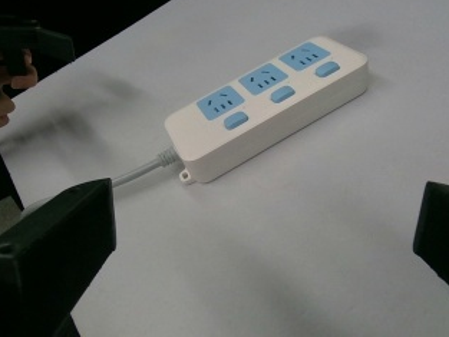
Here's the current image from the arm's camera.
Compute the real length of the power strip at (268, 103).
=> 16.5 cm
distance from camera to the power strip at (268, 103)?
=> 24.2 cm
